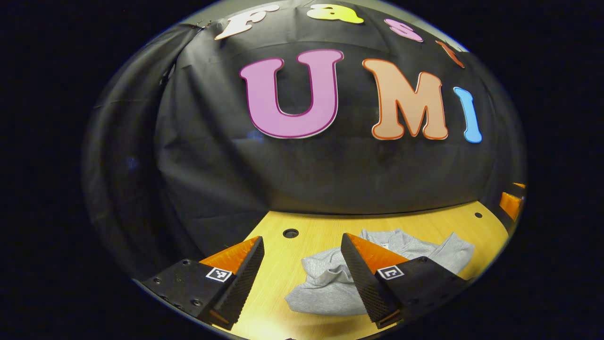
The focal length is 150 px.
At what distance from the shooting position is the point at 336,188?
17.86 inches

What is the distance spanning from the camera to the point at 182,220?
0.453m

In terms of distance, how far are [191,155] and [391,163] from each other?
0.635 m

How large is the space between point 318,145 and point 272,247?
1.195ft

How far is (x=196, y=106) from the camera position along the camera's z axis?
347 mm

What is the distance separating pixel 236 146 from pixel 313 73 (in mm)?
310

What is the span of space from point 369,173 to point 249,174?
1.197ft

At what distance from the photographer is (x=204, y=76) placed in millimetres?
312

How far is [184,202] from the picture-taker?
1.428ft

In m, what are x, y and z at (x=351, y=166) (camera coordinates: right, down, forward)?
(0.144, -0.016, 0.415)

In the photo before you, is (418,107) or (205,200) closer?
(418,107)

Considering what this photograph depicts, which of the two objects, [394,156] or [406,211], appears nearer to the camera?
[394,156]

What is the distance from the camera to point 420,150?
35.1 cm

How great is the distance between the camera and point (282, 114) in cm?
35.8

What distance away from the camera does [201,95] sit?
33.5 centimetres

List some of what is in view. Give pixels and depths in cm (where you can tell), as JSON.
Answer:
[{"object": "black cloth wall", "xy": [330, 179], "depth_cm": 44.0}, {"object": "grey garment", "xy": [330, 283]}, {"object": "wooden table", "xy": [302, 246], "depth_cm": 40.0}]

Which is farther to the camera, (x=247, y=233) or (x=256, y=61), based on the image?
(x=247, y=233)

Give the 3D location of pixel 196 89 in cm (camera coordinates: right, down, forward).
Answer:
(-33.8, -30.1, 32.5)
